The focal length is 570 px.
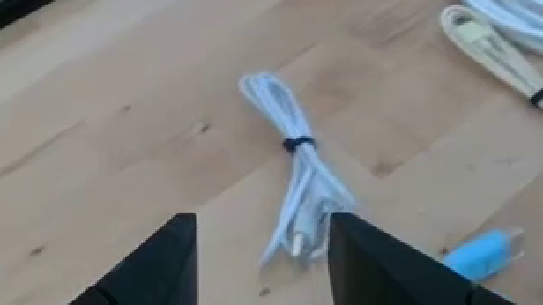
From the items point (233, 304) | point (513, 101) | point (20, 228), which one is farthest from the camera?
point (513, 101)

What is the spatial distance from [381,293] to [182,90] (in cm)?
27.2

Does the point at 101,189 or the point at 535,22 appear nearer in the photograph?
the point at 101,189

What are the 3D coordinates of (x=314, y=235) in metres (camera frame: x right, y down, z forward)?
(0.019, 0.039, 0.274)

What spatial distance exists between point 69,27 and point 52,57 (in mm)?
29

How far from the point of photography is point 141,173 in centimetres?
30.8

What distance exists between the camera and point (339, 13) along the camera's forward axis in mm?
370

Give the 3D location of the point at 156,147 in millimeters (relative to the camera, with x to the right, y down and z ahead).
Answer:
(-65, -3, 317)

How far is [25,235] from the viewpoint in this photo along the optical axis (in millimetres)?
288

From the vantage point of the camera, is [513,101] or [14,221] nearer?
[14,221]

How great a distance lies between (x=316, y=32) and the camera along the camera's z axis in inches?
14.20

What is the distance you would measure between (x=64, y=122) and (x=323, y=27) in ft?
0.560

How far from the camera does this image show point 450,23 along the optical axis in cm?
34.7

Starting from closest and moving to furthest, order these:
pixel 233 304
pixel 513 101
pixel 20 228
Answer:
pixel 233 304, pixel 20 228, pixel 513 101

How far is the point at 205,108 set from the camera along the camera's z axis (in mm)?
331

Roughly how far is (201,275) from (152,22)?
0.606ft

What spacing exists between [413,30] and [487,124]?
77mm

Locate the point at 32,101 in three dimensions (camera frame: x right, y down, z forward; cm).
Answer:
(-14.9, -3.2, 34.2)

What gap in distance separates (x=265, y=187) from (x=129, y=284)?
8.88 inches

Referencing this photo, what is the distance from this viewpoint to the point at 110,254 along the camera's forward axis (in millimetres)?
281

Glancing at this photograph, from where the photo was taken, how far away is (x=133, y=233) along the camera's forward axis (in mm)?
287

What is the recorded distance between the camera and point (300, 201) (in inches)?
10.87

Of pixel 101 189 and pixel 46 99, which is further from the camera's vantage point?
pixel 46 99
